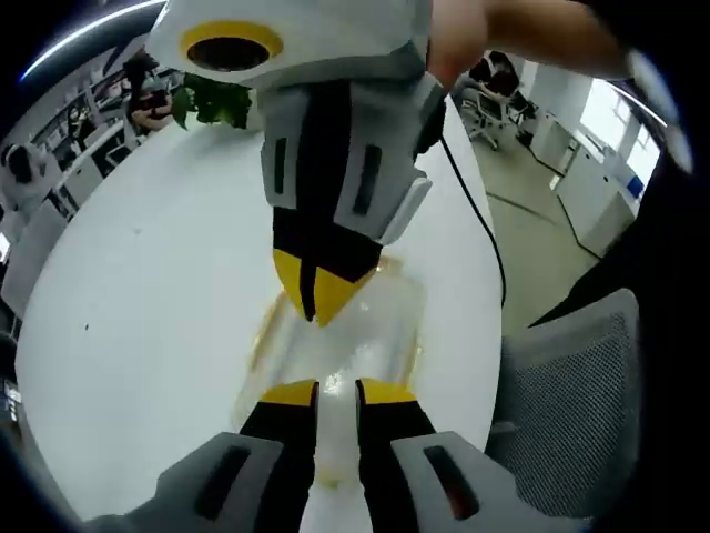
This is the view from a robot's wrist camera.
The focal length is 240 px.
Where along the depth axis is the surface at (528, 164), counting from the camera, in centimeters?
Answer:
Approximately 208.5cm.
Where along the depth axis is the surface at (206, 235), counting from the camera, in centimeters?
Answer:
Approximately 29.8cm.
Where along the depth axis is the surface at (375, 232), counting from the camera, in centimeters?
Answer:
Approximately 9.1cm.
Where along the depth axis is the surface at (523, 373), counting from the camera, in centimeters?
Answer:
Approximately 19.6cm.
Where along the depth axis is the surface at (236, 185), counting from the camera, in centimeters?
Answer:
Approximately 36.0cm.
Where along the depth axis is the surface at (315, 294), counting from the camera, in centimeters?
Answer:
Approximately 12.7cm.
